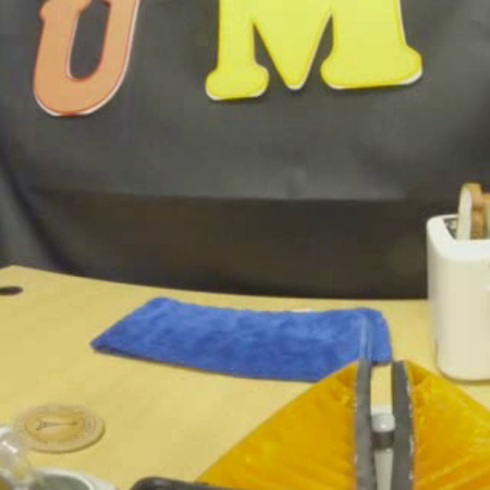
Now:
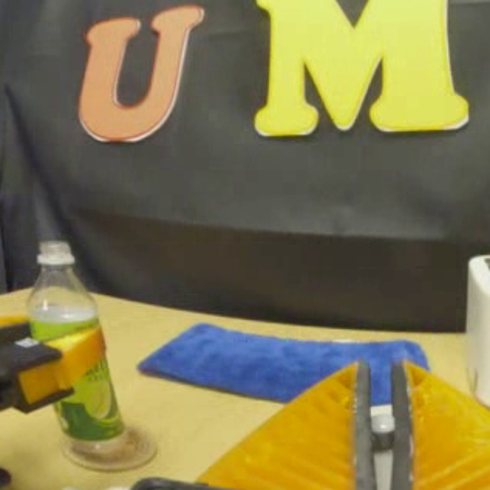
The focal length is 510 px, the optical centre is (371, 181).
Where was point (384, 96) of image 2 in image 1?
[334, 53]
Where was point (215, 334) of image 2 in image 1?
[170, 308]
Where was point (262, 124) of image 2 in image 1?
[212, 88]
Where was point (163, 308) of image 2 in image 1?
[119, 284]
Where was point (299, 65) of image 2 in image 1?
[248, 26]
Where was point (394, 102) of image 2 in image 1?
[346, 58]
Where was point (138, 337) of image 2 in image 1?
[92, 314]
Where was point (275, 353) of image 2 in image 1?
[230, 325]
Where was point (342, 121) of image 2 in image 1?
[293, 80]
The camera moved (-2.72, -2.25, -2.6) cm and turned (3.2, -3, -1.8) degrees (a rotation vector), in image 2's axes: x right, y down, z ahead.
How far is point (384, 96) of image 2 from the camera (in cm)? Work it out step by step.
Same point in image 1: (334, 53)
Lens distortion: too large to triangulate
Estimated depth: about 71.4 cm
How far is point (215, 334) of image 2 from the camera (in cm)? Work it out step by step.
Same point in image 1: (170, 308)
Lens distortion: too large to triangulate
Estimated depth: about 68.4 cm
